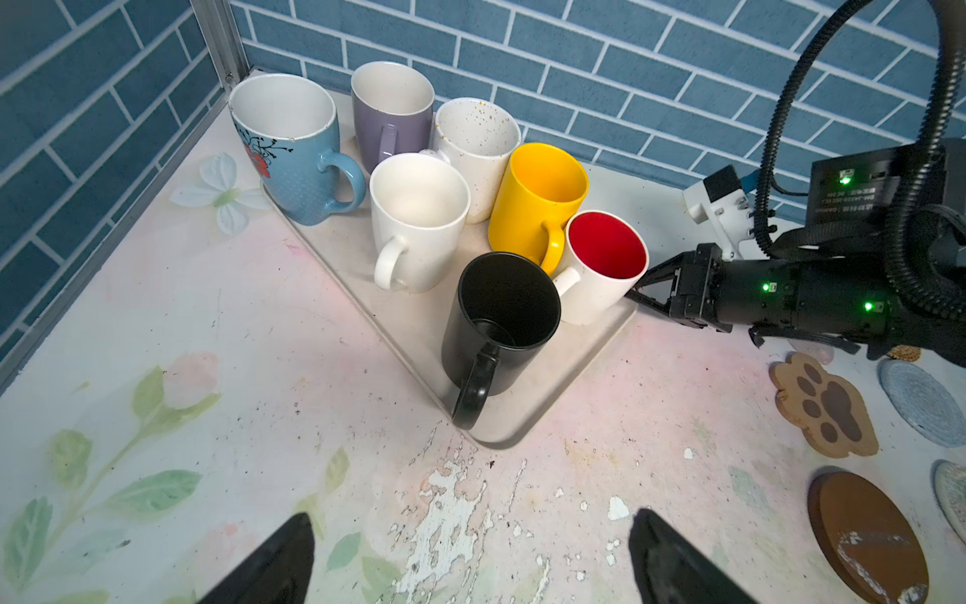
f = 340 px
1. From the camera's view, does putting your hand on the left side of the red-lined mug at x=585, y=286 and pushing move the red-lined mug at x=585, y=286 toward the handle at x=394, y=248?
No.
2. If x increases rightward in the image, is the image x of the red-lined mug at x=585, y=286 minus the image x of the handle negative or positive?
Positive.
